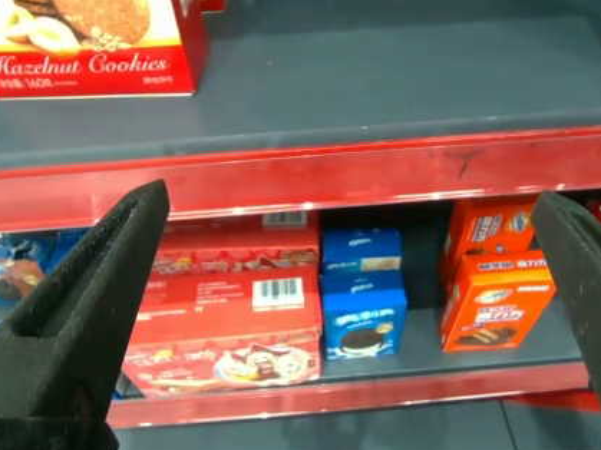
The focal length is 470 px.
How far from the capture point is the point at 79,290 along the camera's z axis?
0.09m

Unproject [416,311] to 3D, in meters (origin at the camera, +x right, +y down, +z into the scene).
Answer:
(0.168, 0.125, 0.667)

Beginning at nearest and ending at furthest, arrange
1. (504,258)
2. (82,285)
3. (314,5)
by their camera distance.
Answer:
(82,285)
(314,5)
(504,258)

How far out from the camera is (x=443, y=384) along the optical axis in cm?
64.1

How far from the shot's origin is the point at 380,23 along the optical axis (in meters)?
0.37

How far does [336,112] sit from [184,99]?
0.11m

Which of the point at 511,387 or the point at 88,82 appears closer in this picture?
the point at 88,82

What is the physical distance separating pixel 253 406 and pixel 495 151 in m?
0.48

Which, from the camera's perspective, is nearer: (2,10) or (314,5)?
(2,10)

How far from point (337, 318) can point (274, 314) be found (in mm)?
83

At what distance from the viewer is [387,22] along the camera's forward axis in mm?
374

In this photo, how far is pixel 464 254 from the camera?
1.841ft

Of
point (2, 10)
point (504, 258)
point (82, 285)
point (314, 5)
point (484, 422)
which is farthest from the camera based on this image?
point (484, 422)

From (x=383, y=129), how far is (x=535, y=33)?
0.548 ft

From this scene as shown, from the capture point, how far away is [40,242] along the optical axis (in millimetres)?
647

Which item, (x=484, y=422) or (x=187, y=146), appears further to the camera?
(x=484, y=422)

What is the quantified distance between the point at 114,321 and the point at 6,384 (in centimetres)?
2.5

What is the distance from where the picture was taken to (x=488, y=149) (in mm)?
292

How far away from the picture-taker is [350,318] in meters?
0.56

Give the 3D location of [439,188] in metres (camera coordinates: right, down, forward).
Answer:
(0.092, -0.024, 0.305)

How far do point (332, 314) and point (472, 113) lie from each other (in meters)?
0.31

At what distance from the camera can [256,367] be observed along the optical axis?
1.862 feet

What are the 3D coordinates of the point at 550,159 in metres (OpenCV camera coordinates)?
(0.162, -0.042, 0.297)
